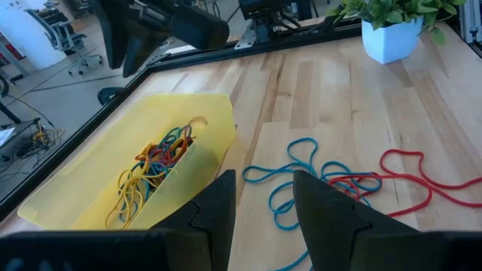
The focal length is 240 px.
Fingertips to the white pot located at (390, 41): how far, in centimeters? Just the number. 38.5
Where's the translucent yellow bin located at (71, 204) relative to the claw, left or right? left
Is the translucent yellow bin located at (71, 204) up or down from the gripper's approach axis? down
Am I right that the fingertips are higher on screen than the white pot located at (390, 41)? no
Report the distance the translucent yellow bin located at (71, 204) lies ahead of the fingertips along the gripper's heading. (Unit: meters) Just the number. 0.194
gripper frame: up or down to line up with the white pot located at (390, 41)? up
